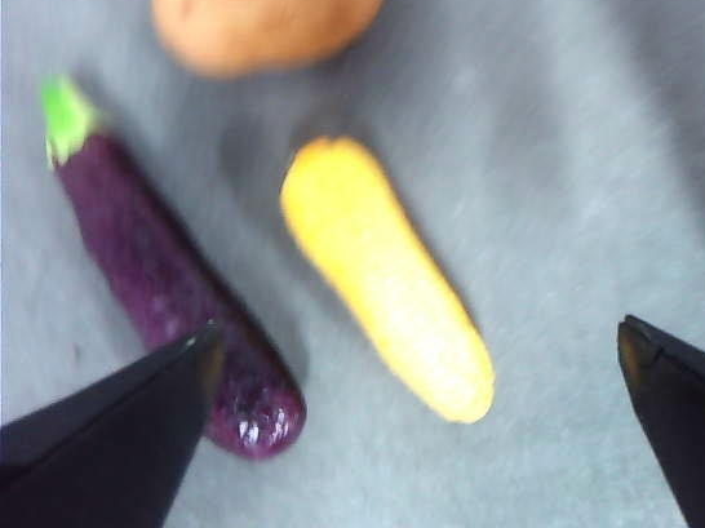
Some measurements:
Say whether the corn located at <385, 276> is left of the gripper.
yes

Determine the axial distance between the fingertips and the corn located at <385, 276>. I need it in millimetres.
96

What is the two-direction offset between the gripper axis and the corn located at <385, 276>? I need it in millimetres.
left 15; down 32

